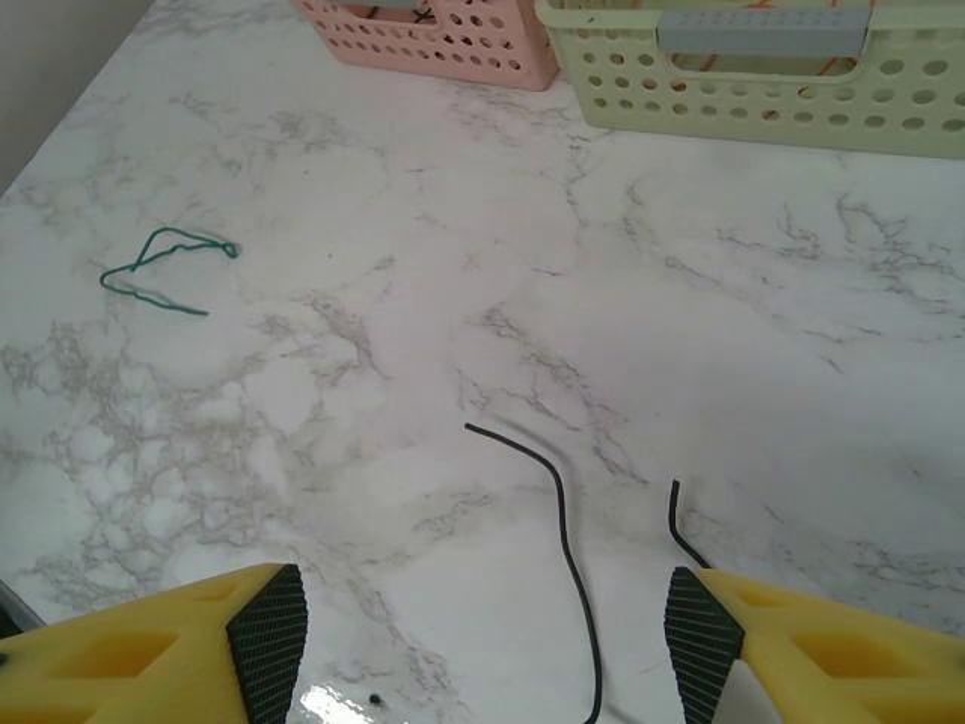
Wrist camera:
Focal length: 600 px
Tell me how to nudge the arm so it's aiming right at the pale green plastic basket near column 896, row 101. Answer: right by 6.9 in; up by 2.5 in
Give the distance from the end effector fingertips to the pink basket near column 484, row 41. Answer: ~14.1 in
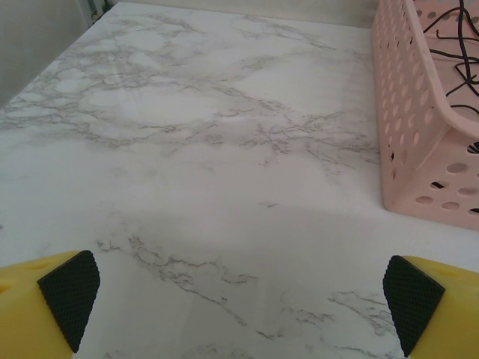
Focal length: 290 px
Tell me how to nudge the arm so it's aiming right at the pink basket near column 428, row 137. Answer: right by 3.7 in; up by 0.8 in
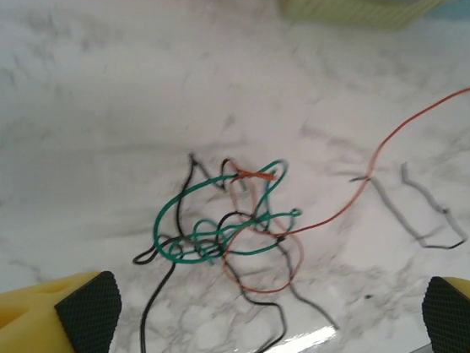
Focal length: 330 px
Tell me how to nudge the arm so it's aiming right at the green basket near column 334, row 5. Answer: right by 2.6 in; up by 2.9 in
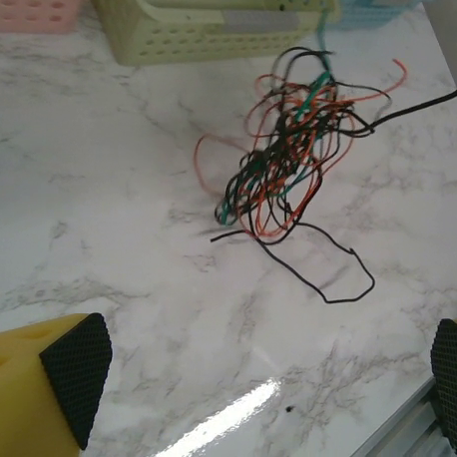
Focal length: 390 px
Tell me how to nudge the arm so it's aiming right at the green basket near column 160, row 20. Answer: left by 3.0 in; up by 2.4 in
